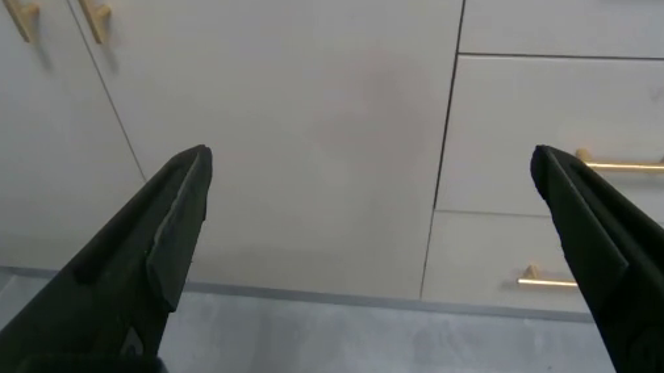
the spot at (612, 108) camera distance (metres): 0.412
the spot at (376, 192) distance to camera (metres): 0.524
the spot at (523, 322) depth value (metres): 0.730
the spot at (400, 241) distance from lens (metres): 0.578
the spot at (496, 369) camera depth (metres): 0.690
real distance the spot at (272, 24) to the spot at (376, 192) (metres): 0.231
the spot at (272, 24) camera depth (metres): 0.397
